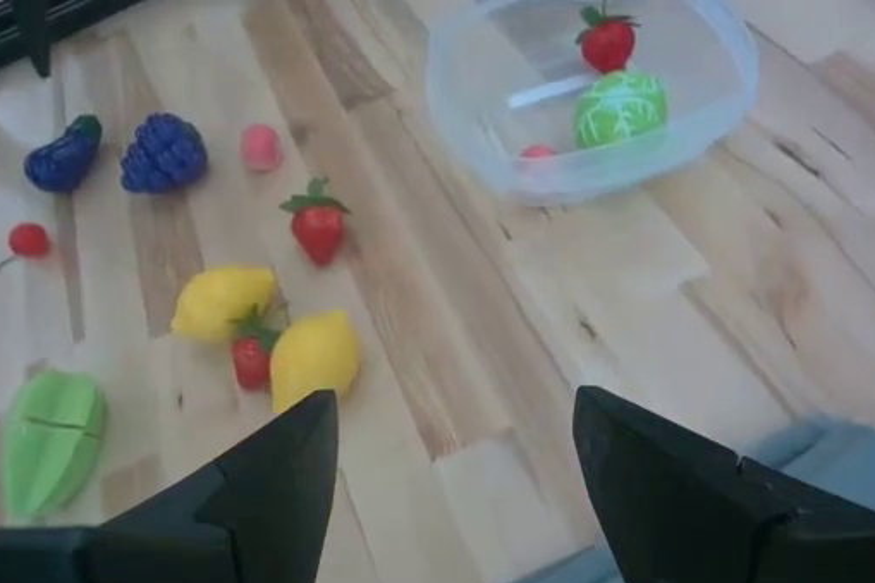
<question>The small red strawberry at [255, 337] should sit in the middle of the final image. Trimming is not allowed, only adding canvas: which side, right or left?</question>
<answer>left</answer>
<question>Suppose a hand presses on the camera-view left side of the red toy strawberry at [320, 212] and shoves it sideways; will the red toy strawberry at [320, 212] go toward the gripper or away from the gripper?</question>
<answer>toward the gripper</answer>
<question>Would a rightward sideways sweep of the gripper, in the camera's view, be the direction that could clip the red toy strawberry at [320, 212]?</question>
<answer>no</answer>
